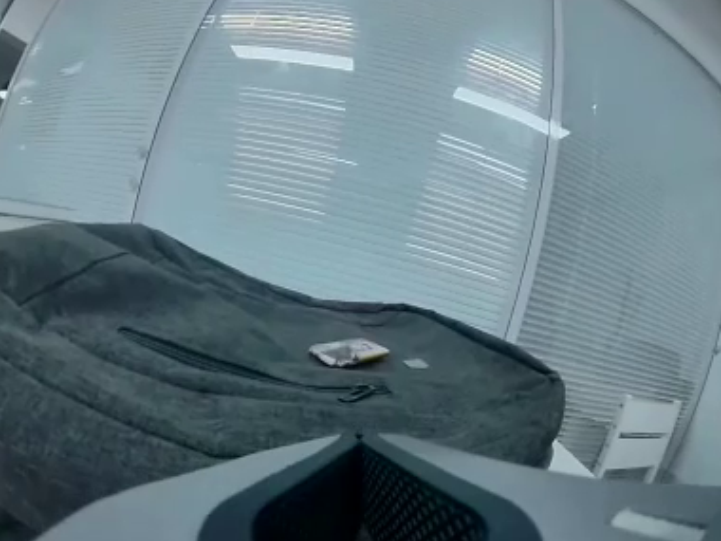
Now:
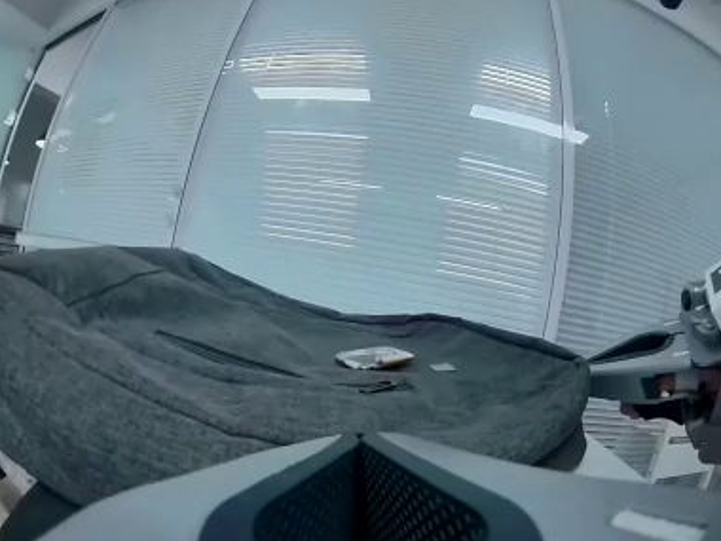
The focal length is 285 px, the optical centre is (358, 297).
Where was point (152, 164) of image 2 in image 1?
[117, 121]
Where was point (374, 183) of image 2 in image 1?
[352, 158]
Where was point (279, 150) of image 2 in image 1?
[255, 115]
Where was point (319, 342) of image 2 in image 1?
[292, 332]
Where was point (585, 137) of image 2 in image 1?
[567, 134]
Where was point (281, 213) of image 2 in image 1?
[252, 182]
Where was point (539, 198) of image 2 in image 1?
[517, 191]
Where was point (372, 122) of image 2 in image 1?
[355, 94]
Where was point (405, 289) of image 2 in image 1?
[375, 270]
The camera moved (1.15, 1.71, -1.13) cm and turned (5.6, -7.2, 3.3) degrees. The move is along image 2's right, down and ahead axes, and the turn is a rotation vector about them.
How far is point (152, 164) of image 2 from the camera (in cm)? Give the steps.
In image 1: (117, 121)
Lens distortion: too large to triangulate
Depth ≈ 81.0 cm
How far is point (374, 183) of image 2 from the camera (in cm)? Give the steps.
In image 1: (352, 158)
Lens distortion: too large to triangulate
Depth ≈ 73.2 cm
